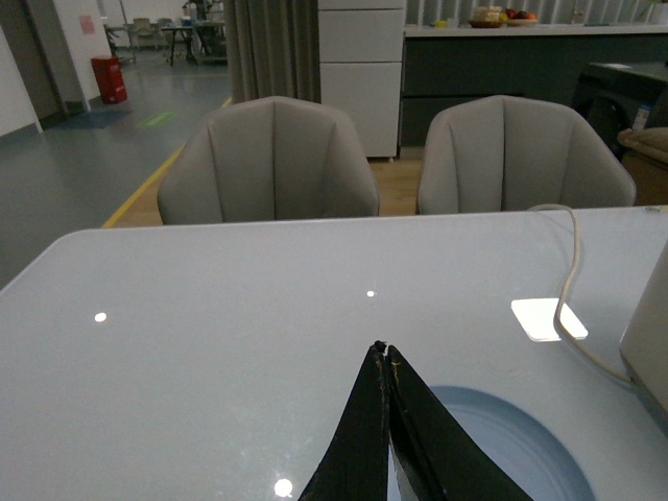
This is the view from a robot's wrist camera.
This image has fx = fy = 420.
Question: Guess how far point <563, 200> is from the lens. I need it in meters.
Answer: 0.947 m

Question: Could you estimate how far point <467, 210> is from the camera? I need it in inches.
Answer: 37.7 in

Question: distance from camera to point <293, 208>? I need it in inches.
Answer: 39.2 in

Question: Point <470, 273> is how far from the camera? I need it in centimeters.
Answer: 63.2 cm

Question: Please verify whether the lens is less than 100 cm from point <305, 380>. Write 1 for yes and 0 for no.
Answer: 1

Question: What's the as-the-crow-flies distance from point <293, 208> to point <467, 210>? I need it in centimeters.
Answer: 40.4 cm

